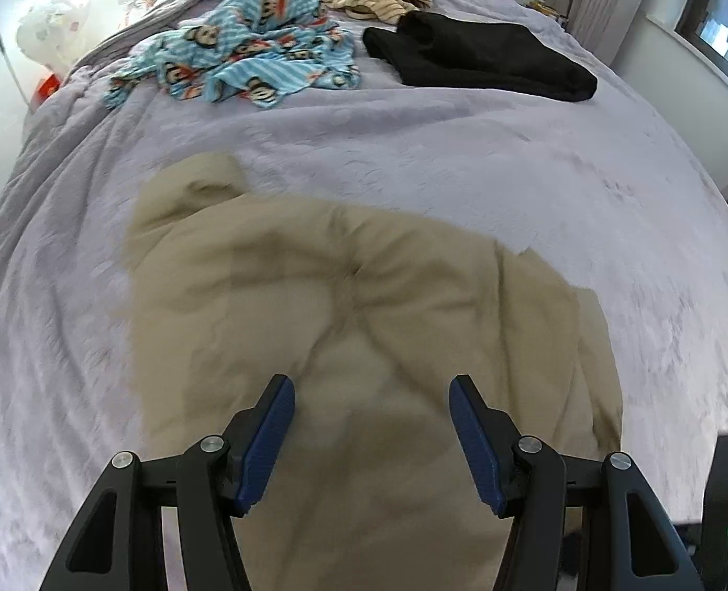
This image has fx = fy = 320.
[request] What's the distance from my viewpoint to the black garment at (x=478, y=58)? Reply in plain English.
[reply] The camera's distance to the black garment at (x=478, y=58) comes out to 42.8 centimetres.
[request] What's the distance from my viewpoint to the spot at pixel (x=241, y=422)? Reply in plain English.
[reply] The camera's distance to the spot at pixel (x=241, y=422) comes out to 8.5 centimetres.
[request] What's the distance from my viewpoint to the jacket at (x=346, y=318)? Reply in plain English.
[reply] The camera's distance to the jacket at (x=346, y=318) comes out to 15.0 centimetres.
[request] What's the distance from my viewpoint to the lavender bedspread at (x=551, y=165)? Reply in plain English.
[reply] The camera's distance to the lavender bedspread at (x=551, y=165) comes out to 36.1 centimetres.
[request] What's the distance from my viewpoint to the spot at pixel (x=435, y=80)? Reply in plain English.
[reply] The camera's distance to the spot at pixel (x=435, y=80) comes out to 41.2 centimetres.
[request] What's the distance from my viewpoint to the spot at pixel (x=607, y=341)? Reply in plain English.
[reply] The camera's distance to the spot at pixel (x=607, y=341) comes out to 16.2 centimetres.
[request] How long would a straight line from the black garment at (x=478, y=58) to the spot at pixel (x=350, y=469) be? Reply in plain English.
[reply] The spot at pixel (x=350, y=469) lies at a distance from the black garment at (x=478, y=58) of about 61.1 centimetres.
